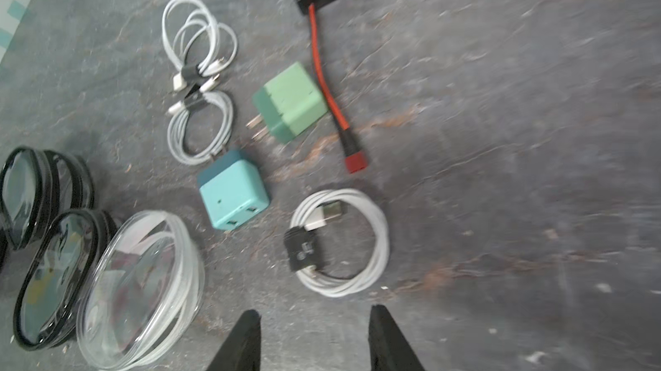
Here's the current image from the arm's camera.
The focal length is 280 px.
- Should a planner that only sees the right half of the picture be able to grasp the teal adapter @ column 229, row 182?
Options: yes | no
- no
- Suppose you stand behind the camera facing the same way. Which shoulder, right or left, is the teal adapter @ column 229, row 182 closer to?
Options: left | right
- left
